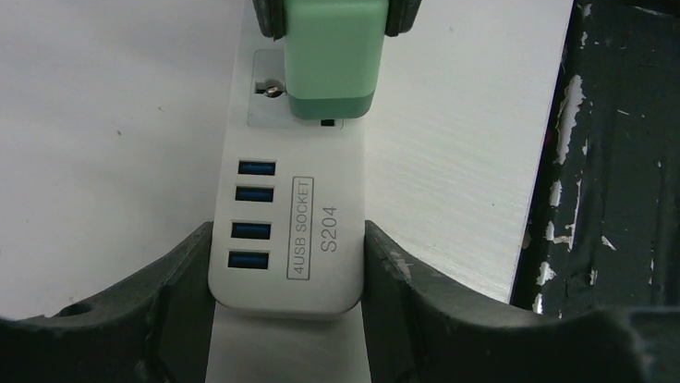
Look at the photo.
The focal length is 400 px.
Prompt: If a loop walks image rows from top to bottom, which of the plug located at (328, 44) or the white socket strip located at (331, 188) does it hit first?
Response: The plug

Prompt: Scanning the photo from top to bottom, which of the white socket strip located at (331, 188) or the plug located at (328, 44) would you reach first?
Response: The plug

